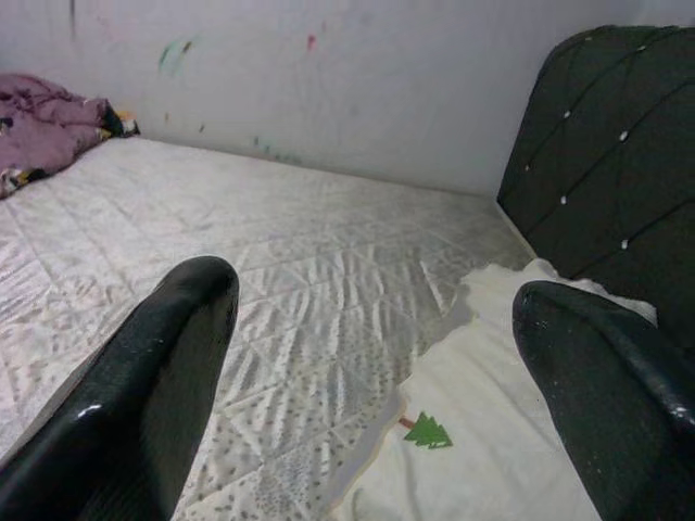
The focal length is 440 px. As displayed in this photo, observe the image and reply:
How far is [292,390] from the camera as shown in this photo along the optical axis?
0.622 m

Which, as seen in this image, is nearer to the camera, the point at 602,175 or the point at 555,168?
the point at 602,175

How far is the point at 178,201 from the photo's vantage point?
1101mm

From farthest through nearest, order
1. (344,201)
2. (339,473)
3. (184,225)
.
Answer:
(344,201), (184,225), (339,473)

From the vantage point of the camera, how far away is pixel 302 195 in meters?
1.270

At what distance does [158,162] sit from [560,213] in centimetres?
113.2

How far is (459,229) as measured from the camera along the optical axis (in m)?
1.243

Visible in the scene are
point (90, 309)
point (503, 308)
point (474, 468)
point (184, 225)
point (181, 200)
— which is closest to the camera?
point (474, 468)

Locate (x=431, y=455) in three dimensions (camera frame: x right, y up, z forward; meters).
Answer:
(0.079, -0.187, 0.417)

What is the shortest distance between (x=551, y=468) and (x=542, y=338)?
0.373 meters

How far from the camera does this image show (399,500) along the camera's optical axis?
394 millimetres

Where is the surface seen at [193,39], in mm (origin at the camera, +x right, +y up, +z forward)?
(-484, 688, 1369)

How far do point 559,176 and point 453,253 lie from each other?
13.37 inches

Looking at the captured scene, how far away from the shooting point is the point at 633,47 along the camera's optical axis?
3.094 feet

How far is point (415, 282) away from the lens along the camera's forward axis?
0.945m

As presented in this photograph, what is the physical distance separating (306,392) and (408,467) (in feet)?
0.789

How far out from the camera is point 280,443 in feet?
1.778

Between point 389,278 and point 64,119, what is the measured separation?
114.0 cm

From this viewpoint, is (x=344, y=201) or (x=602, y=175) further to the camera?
(x=344, y=201)

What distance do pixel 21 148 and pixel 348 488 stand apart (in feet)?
4.032

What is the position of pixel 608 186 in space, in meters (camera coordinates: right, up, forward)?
(0.542, 0.153, 0.910)

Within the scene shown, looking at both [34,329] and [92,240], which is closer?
[34,329]

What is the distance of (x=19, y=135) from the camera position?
120.8 cm
